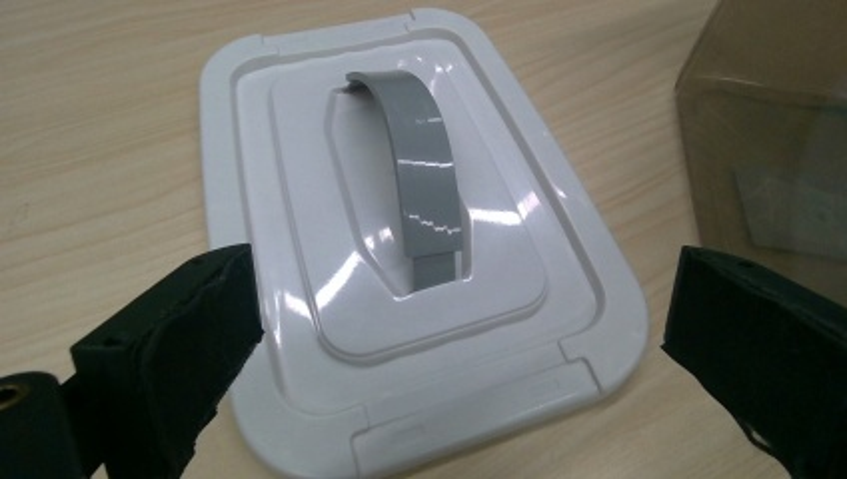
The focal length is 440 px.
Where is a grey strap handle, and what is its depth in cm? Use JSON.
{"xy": [424, 184], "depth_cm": 16.9}
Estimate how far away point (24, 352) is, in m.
0.172
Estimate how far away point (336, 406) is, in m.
0.157
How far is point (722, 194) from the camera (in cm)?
21.9
